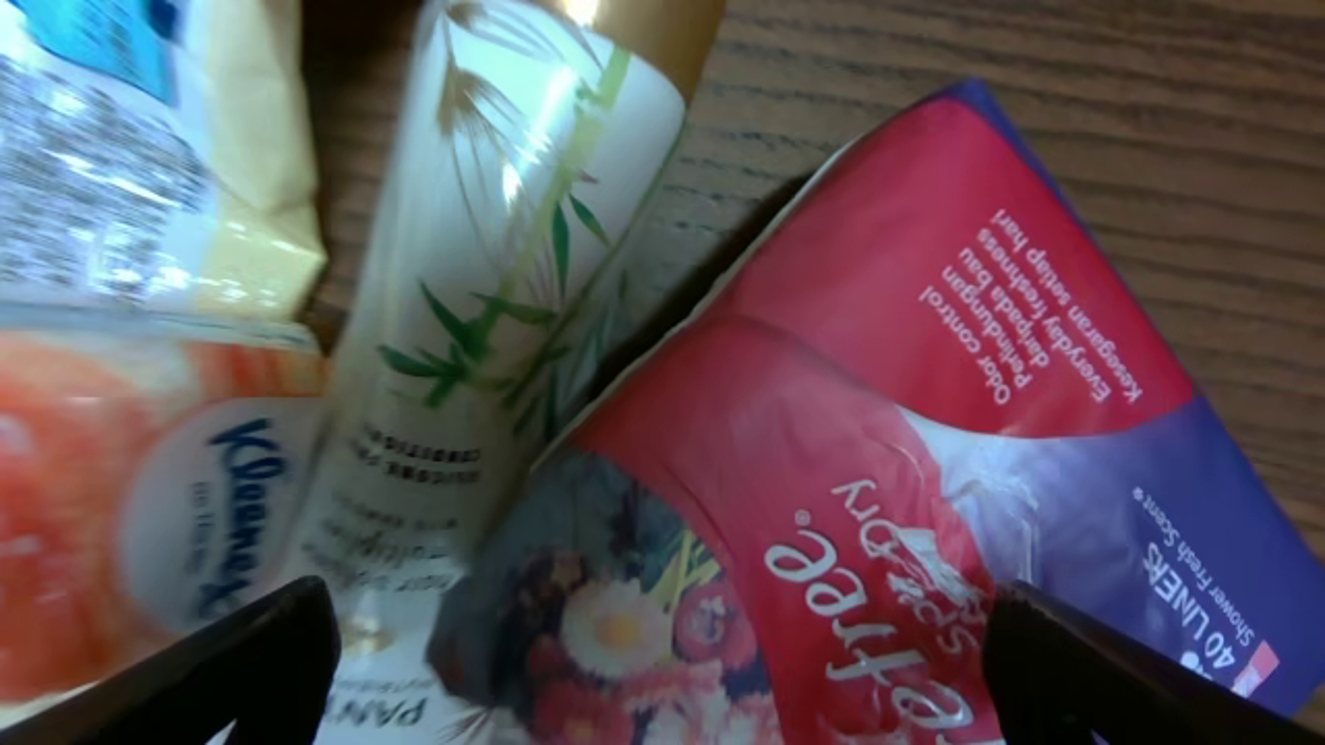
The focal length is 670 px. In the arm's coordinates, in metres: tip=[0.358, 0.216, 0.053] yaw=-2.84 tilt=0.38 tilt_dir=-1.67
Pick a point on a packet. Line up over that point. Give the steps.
Packet: pixel (914, 431)
Where the gripper would land: (654, 615)
Error right in the image ≈ 0.039 m
Error up in the image ≈ 0.025 m
Image right, in the arm's axes = (cos(yaw), sin(yaw)) = (cos(-2.84), sin(-2.84)) = (-0.955, -0.297)
Image up, in the arm's axes = (-sin(yaw), cos(yaw)) = (0.297, -0.955)
Move = error right × image right + error up × image up = 0.039 × (-0.955, -0.297) + 0.025 × (0.297, -0.955) = (-0.030, -0.035) m
New position = tip + move = (0.358, 0.216) + (-0.030, -0.035) = (0.328, 0.181) m
Length of the move = √((-0.030)² + (-0.035)²) = 0.046 m
Already lined up (within 0.02 m)? 0.046 ≥ 0.02, so no
